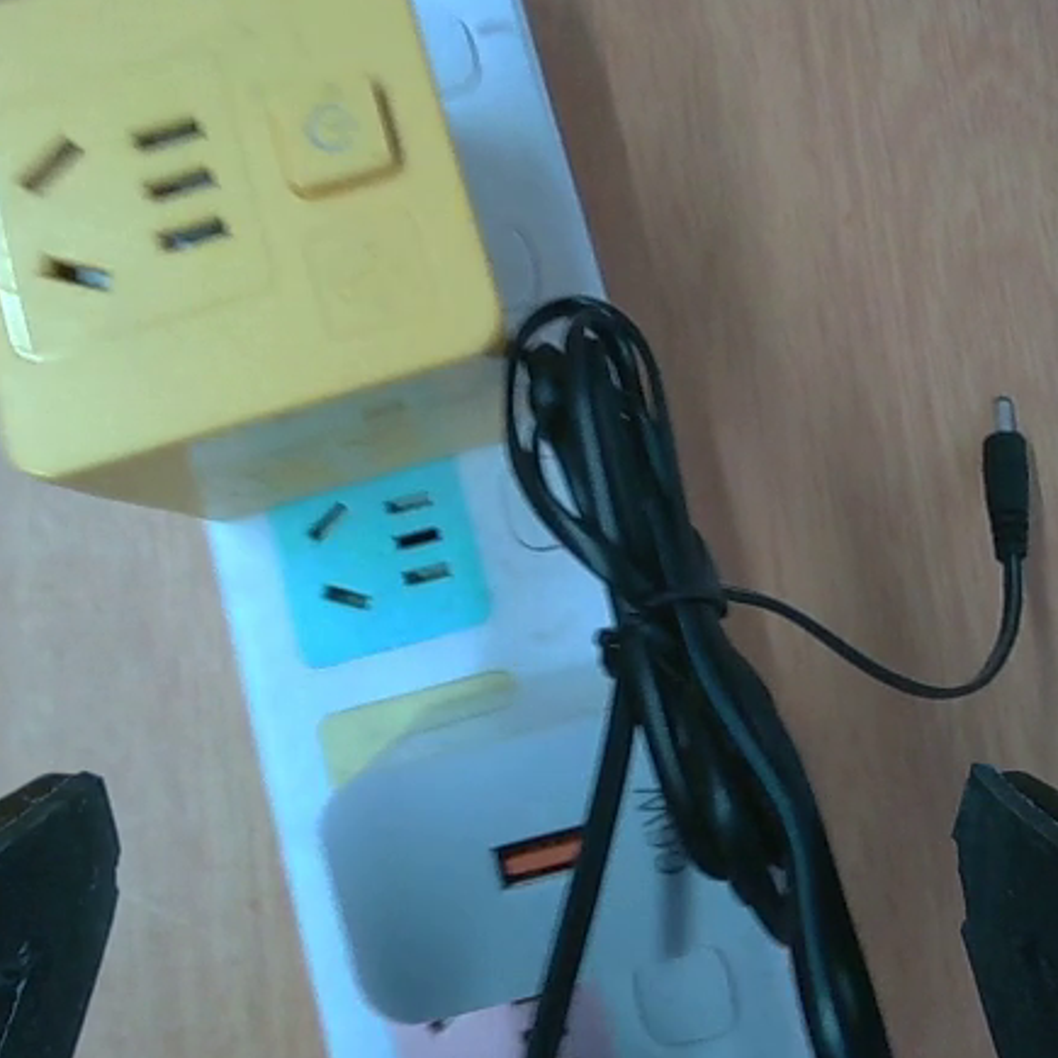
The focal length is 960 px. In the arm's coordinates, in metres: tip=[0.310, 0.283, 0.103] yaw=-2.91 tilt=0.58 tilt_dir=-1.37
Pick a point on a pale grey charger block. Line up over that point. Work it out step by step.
Pale grey charger block: at (448, 881)
Going straight down, the gripper lands at: (529, 800)
Gap right in the image ≈ -0.009 m
Gap up in the image ≈ -0.009 m
Image right, in the arm's axes = (cos(yaw), sin(yaw)) = (cos(-2.91), sin(-2.91)) = (-0.973, -0.230)
Image up, in the arm's axes = (-sin(yaw), cos(yaw)) = (0.230, -0.973)
Move = gap right × image right + gap up × image up = -0.009 × (-0.973, -0.230) + (-0.009) × (0.230, -0.973) = (0.007, 0.011) m
Target = tip + move = (0.310, 0.283) + (0.007, 0.011) = (0.317, 0.294) m
Distance to move = √(0.007² + 0.011²) = 0.013 m
Lined up already (within 0.02 m)? 0.013 < 0.02, so yes
